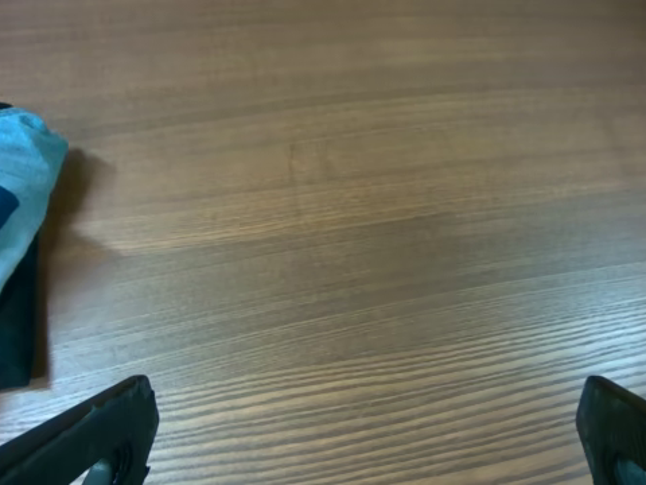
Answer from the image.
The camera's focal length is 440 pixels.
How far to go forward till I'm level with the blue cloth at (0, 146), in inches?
approx. 10.1 in
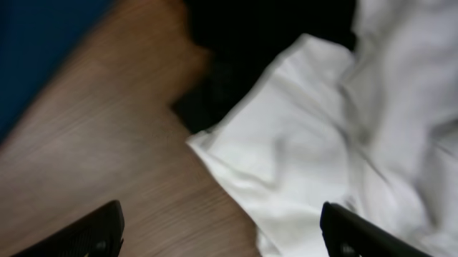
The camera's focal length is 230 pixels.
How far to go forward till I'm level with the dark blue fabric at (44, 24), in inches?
approx. 4.9 in
